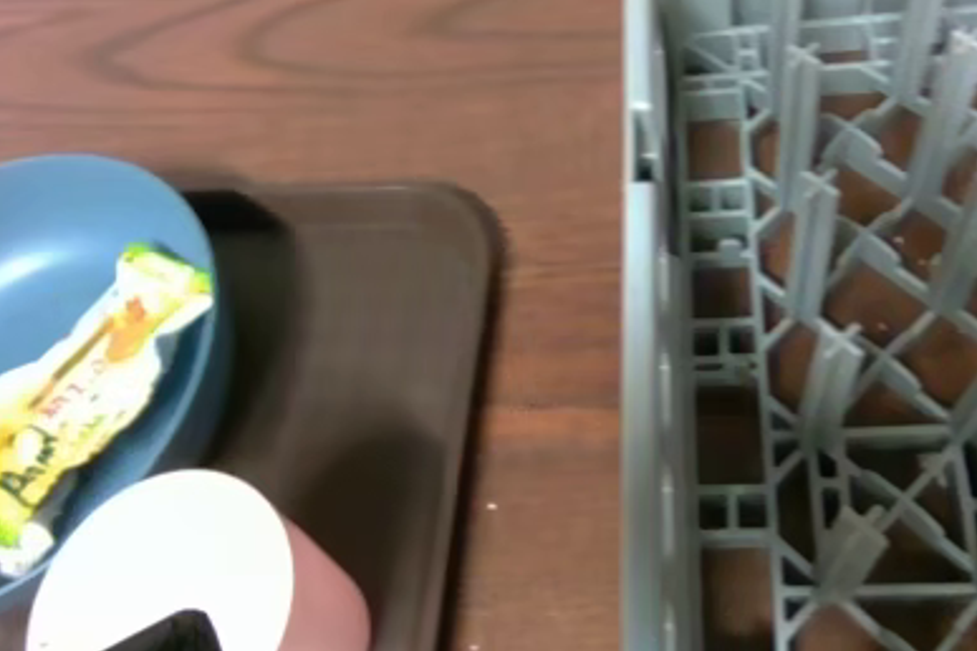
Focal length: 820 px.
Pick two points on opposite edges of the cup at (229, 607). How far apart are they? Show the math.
True span ≈ 10.0 cm
Opposite edges: (57, 559), (368, 647)
Span in the image = √((368 − 57)² + (647 − 559)²) = 323 px
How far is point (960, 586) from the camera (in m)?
0.265
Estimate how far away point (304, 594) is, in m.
0.233
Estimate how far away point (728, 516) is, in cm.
28.5
